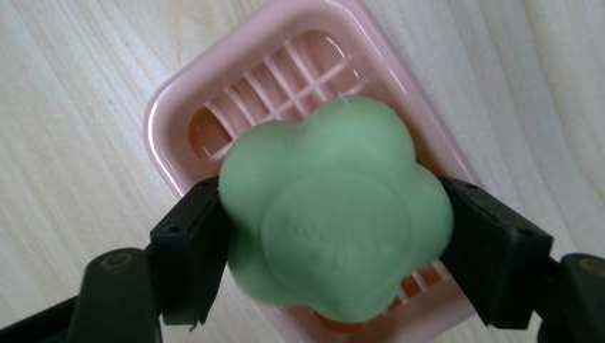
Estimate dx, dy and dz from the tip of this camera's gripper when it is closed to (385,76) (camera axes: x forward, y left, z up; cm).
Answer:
(-1.6, -1.7, 3.6)

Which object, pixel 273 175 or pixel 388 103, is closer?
pixel 273 175

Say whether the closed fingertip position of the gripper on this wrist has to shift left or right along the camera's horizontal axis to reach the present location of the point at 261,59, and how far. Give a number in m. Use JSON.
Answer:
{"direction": "left", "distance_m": 0.022}

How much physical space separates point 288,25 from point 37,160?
13.2 centimetres

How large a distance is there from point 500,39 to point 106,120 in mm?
167

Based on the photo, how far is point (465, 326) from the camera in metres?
0.139

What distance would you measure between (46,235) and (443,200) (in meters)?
0.172

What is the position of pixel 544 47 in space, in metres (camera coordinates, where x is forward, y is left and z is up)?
(0.120, -0.094, 0.048)

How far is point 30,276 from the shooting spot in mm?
149

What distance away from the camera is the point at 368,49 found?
0.311 ft

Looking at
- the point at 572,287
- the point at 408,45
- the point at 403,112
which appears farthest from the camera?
the point at 408,45

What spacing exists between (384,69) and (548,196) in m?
0.094

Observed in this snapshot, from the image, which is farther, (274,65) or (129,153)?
(129,153)

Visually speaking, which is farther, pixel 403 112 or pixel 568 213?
pixel 568 213

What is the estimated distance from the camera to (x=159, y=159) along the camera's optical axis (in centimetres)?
10.2

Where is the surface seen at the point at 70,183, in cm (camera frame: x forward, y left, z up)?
(14.1, 10.6, -0.6)

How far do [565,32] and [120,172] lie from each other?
192mm

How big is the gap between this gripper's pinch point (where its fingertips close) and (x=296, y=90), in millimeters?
38

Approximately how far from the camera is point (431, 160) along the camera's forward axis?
93 millimetres

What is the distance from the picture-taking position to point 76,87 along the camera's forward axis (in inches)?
5.31

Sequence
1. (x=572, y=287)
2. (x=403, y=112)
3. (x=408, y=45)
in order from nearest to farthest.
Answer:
(x=572, y=287) < (x=403, y=112) < (x=408, y=45)

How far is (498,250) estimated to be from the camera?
0.069 metres

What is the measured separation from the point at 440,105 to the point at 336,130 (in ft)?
0.250

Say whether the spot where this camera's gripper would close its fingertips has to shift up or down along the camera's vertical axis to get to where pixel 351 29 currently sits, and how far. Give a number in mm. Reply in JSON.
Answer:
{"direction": "up", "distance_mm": 50}

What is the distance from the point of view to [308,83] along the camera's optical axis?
0.370 feet

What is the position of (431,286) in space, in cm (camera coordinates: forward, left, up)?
(11.6, -4.9, -4.3)

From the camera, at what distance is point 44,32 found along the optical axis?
0.435 ft
